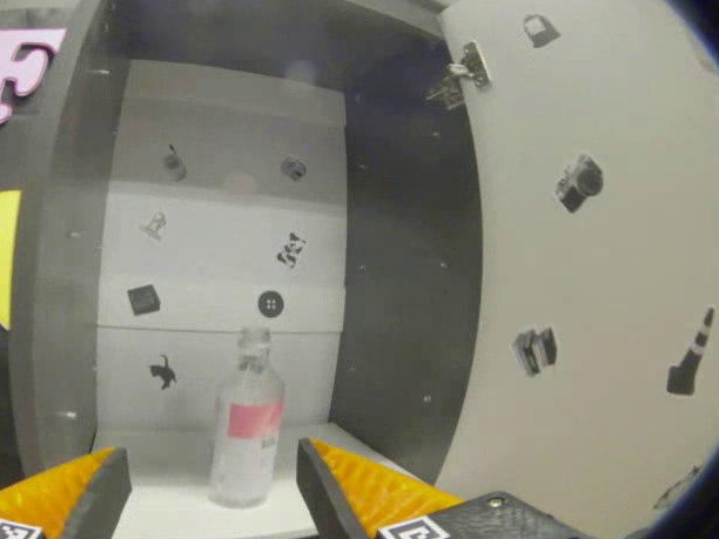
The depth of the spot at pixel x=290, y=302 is 55 cm.
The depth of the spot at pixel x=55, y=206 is 17 cm.
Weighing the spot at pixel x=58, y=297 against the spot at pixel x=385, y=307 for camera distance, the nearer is the spot at pixel x=58, y=297.
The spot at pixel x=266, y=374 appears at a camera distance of 32 cm.
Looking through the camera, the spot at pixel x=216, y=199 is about 50 cm away.
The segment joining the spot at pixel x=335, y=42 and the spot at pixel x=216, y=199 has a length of 30 cm.
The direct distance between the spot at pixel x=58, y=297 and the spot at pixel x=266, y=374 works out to 19 cm.
